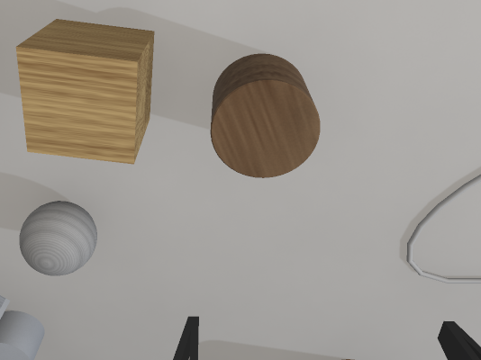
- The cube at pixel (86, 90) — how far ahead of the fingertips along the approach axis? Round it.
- Still 8 cm.
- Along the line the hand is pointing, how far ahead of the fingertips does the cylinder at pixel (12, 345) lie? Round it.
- 11 cm more.
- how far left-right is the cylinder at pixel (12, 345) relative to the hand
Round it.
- 15 cm to the left, roughly.
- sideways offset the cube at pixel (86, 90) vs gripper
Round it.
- Roughly 8 cm to the left for the cube at pixel (86, 90).
